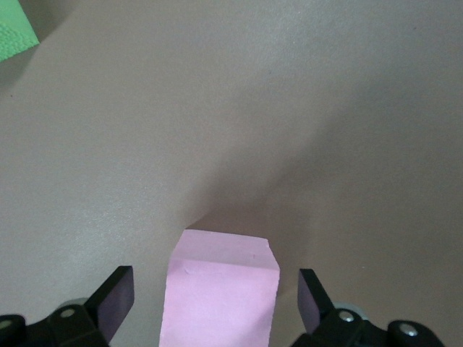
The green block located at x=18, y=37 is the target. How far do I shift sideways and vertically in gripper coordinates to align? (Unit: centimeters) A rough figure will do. 13 cm left / 15 cm up
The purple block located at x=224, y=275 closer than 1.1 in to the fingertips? Yes
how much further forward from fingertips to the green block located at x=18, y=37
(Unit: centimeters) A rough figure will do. Around 4 cm
